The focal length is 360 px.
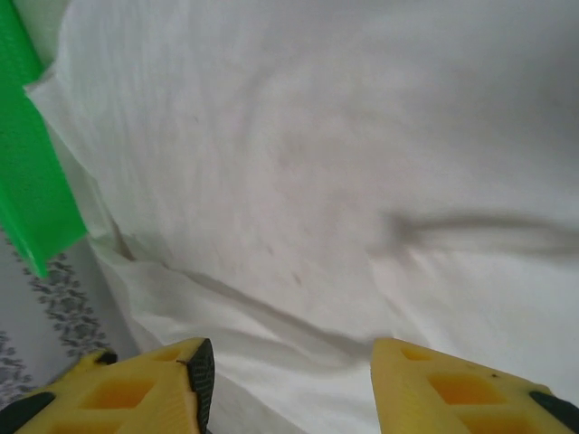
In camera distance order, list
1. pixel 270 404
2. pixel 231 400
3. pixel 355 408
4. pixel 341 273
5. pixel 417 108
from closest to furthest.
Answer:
pixel 417 108, pixel 341 273, pixel 355 408, pixel 270 404, pixel 231 400

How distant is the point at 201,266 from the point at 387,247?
0.20m

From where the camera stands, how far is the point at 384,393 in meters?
0.08

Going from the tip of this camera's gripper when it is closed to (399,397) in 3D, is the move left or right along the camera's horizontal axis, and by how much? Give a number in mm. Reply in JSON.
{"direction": "right", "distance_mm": 22}

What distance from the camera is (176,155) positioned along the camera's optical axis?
0.26 metres

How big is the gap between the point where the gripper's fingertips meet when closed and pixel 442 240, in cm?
7.8

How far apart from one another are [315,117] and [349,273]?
0.257 feet

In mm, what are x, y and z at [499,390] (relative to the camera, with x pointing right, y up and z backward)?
(38, -31, -64)

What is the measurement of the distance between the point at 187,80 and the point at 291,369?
0.701 ft

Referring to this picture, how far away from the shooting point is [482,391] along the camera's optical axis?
2.66 inches

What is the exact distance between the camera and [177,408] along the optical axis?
0.225 ft

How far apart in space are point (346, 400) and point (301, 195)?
14.1 cm

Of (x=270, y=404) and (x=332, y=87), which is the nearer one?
(x=332, y=87)

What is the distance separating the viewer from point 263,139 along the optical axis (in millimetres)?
187

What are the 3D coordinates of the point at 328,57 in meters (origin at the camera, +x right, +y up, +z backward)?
(0.015, 0.065, -0.140)

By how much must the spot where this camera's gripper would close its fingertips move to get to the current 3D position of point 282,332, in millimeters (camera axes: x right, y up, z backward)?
(-6, -44, -160)

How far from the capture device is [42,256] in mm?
415

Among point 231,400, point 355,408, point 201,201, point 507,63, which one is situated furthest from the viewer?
point 231,400

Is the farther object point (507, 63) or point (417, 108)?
point (417, 108)

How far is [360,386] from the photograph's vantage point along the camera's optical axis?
21.3 centimetres

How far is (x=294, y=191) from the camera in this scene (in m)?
0.19

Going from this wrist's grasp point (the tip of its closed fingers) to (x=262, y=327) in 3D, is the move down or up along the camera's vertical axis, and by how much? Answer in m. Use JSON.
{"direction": "down", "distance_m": 0.046}

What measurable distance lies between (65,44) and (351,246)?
1.119 ft

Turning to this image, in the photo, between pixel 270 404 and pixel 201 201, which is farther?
pixel 270 404

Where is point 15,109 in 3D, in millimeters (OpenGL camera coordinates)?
(-304, 123, -390)

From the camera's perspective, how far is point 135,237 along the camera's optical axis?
41.6 centimetres

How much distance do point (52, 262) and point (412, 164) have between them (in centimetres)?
71.7
